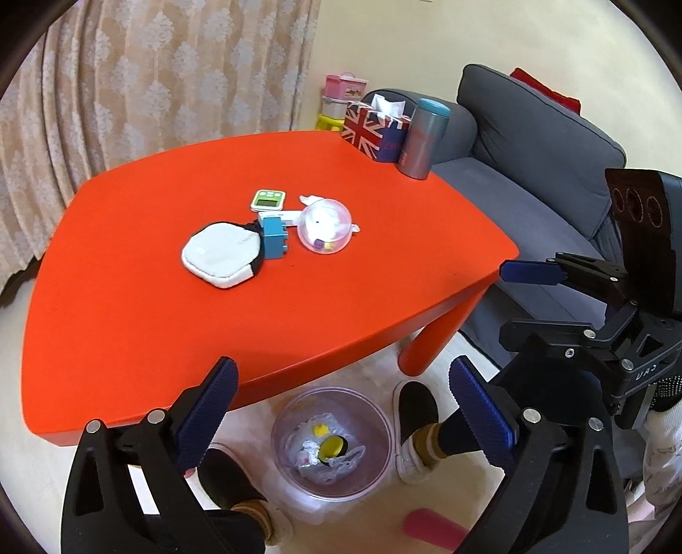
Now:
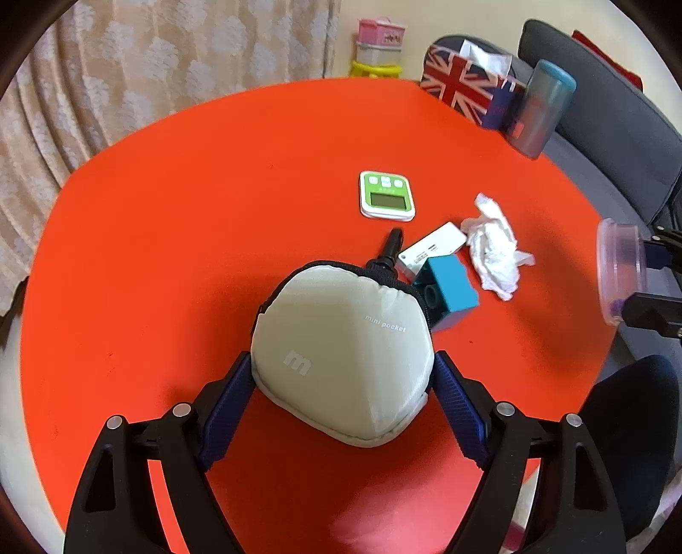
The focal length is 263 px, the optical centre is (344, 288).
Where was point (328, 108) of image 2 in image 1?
[260, 154]
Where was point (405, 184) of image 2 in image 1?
[281, 195]
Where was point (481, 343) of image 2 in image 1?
[299, 267]
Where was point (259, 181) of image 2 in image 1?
[203, 195]
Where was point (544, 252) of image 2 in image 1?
[384, 230]
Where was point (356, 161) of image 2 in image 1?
[260, 185]
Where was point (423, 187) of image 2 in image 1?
[296, 197]
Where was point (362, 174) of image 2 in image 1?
[258, 191]
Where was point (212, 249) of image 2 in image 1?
[172, 223]
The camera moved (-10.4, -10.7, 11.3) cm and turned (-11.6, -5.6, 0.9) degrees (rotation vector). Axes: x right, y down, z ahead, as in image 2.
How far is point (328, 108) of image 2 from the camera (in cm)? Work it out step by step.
Match in image 1: (260, 154)
Lens distortion: too large to triangulate
Depth ≈ 27.0 cm
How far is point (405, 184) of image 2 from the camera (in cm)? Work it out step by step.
Match in image 1: (281, 195)
Lens distortion: too large to triangulate
Depth ≈ 19.2 cm
